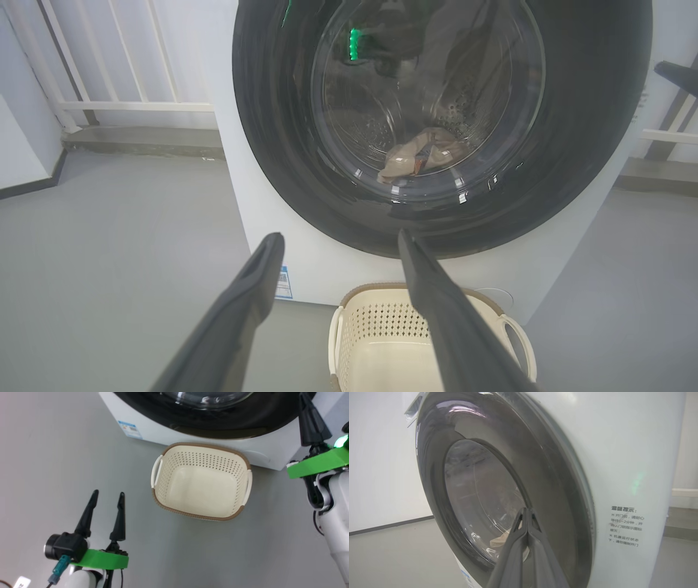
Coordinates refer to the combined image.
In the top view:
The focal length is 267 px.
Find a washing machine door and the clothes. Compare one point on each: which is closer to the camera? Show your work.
Washing machine door: at (272, 109), depth ≈ 36.0 cm
Clothes: at (417, 156), depth ≈ 44.5 cm
Depths: 36.0 < 44.5
Answer: washing machine door
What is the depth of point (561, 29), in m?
0.275
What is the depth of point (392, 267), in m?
0.512
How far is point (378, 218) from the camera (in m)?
0.430
